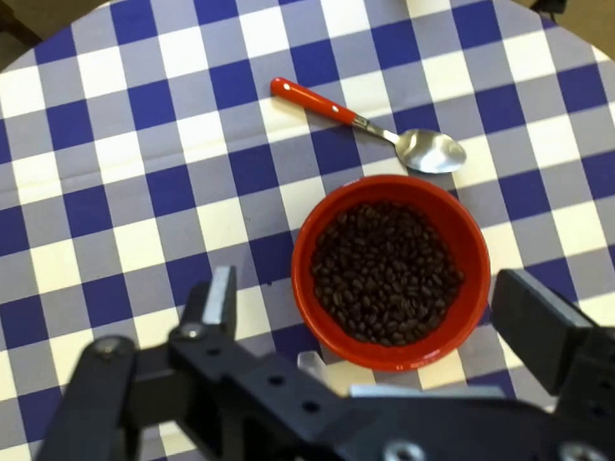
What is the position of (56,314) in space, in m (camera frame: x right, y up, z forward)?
(-0.239, -0.080, 0.431)

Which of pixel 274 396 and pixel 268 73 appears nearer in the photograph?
pixel 274 396

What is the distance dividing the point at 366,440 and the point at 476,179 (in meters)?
0.42

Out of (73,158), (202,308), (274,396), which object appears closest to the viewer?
(274,396)

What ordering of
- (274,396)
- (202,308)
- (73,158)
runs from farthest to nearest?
(73,158) > (202,308) > (274,396)

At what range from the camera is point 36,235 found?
1.423 ft

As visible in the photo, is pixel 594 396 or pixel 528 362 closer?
pixel 594 396

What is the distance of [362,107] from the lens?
458mm

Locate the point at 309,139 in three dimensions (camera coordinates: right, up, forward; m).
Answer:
(0.002, 0.088, 0.453)

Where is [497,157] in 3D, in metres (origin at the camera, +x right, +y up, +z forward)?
(0.180, 0.070, 0.463)

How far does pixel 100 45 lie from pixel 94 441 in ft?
1.51

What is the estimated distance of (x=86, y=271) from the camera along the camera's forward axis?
1.426 feet

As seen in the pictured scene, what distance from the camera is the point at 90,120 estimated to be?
1.453 feet

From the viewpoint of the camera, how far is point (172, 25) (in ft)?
1.48

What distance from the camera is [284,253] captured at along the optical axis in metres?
0.45

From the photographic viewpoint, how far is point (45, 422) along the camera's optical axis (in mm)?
425

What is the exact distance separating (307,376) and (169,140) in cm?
39.5

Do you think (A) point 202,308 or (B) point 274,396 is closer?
(B) point 274,396

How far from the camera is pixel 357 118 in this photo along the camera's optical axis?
1.474 feet

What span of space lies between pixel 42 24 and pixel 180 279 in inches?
42.27

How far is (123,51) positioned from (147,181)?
0.13 meters

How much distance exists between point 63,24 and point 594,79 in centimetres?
119.2

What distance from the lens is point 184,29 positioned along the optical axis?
0.45 meters
